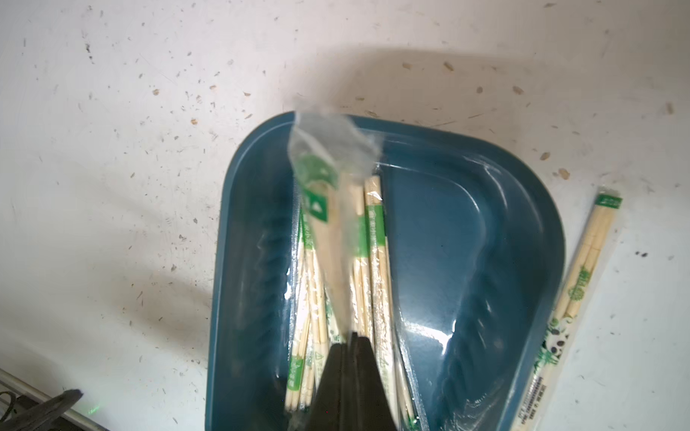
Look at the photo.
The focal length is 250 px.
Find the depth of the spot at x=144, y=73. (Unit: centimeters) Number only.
21.2
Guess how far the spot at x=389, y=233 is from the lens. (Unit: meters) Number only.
0.184
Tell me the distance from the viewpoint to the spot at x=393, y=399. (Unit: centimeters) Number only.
19.2
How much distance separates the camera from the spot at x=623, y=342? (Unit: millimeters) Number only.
157
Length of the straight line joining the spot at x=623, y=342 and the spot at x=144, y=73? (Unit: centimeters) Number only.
39.2
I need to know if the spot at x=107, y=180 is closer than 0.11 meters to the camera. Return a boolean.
false
